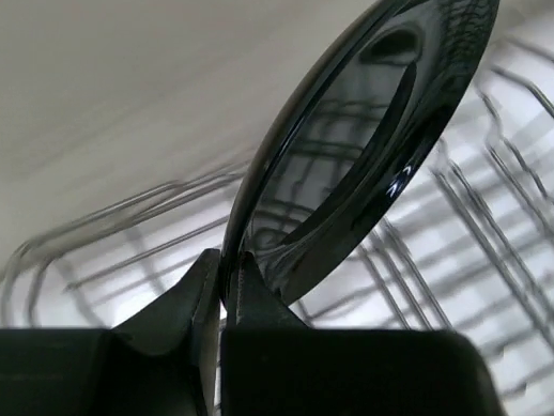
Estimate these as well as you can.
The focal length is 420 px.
<question>whats closer to the camera the spot at 389,102 or the spot at 452,157</question>
<answer>the spot at 389,102</answer>
<question>i need the depth for the spot at 17,156
Measure in centimetres.</question>
<answer>24.2 centimeters</answer>
<question>The spot at 211,36 or the spot at 535,264, which one's closer?</question>
<answer>the spot at 211,36</answer>
<question>Find which of the spot at 310,295 and the spot at 167,133 lies farther from the camera.</question>
<answer>the spot at 310,295</answer>
